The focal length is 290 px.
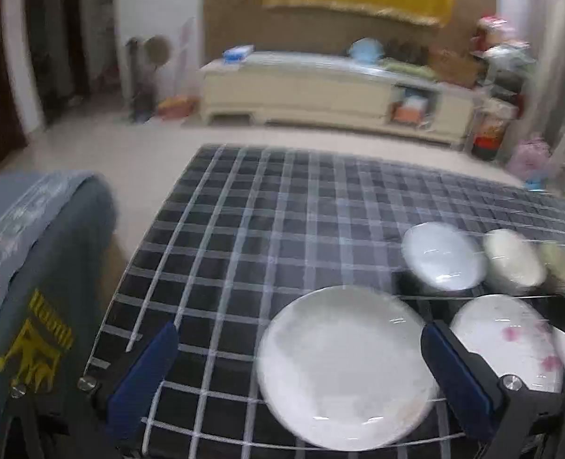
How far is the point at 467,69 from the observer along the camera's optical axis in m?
1.313

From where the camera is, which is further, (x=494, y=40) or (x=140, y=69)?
(x=140, y=69)

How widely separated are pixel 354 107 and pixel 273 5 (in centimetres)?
82.5

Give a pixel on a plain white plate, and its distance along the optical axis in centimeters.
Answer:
(342, 366), 26.6 centimeters

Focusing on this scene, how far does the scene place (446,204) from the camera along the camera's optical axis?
18.88 inches

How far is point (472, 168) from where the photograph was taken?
4.849ft

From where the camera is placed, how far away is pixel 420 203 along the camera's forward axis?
47.4cm

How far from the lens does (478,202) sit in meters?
0.495

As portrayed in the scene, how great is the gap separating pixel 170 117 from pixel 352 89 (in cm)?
120.5

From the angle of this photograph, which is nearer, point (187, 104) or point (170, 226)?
point (170, 226)

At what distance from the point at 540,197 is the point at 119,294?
0.950m

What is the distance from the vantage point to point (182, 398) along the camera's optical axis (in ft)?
0.776

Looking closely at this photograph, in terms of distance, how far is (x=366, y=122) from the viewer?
160.6 centimetres

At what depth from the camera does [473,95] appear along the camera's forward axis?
4.484ft

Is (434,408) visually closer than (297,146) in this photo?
Yes

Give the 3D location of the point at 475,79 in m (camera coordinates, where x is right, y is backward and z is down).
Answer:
(1.217, -1.345, -0.980)

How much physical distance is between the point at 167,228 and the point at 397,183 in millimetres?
414

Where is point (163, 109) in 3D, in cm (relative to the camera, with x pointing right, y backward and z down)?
(-83.5, -175.4, -83.5)
